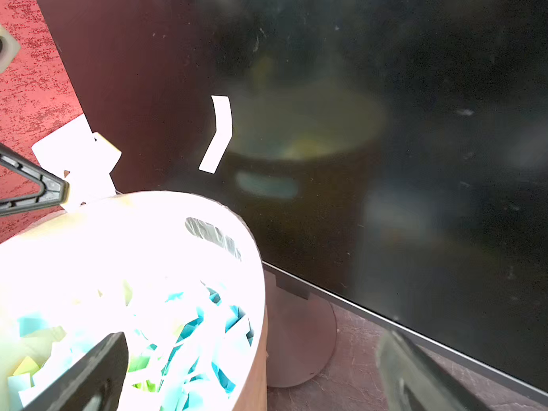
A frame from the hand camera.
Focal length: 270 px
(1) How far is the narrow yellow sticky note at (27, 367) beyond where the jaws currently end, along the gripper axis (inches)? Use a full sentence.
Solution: Ignoring sideways offset, the narrow yellow sticky note at (27, 367) is ahead of the fingertips along the gripper's axis by 4.0 inches.
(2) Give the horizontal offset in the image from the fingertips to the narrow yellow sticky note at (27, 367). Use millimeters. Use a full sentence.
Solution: Lining my fingers up with the narrow yellow sticky note at (27, 367) takes a sideways move of 220 millimeters to the left.
